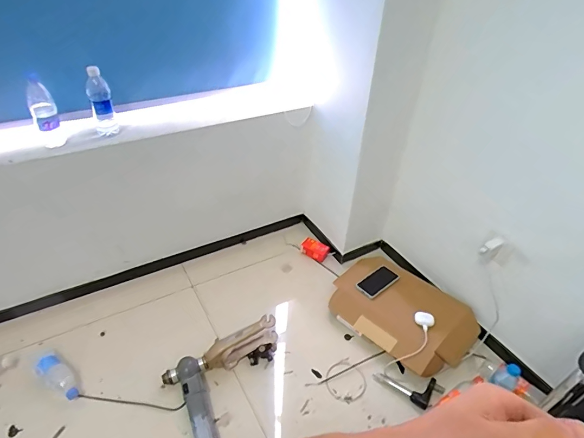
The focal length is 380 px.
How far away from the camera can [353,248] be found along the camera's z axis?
152.7 cm

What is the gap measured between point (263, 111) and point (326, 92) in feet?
0.931

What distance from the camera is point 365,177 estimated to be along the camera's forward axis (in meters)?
1.355

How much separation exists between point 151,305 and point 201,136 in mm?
619

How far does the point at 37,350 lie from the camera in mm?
1128

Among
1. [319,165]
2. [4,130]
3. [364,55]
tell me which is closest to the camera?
[4,130]

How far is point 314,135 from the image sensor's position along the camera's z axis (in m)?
1.639

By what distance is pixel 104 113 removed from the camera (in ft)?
3.451

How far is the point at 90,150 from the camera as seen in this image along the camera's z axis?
1.088 metres

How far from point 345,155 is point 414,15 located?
788mm

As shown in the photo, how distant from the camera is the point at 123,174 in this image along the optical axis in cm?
120.7

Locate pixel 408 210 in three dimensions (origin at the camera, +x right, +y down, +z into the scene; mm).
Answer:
(442, -34, 1473)

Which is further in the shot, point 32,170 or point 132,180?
point 132,180

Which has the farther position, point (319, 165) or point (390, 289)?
point (319, 165)

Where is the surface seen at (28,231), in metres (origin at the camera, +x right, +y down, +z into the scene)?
(-0.820, 0.038, 1.158)

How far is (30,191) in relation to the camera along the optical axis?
1.082 m

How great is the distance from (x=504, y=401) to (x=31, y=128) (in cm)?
118.7

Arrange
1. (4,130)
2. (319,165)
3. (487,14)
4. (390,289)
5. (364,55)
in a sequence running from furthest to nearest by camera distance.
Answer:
(319,165)
(364,55)
(390,289)
(487,14)
(4,130)

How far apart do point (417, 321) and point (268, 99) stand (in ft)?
3.091

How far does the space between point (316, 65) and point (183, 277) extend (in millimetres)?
945

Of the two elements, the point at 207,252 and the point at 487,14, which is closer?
the point at 487,14

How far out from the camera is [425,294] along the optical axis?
1278 mm

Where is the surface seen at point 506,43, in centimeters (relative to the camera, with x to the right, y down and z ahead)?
(62.7, -51.2, 114.0)
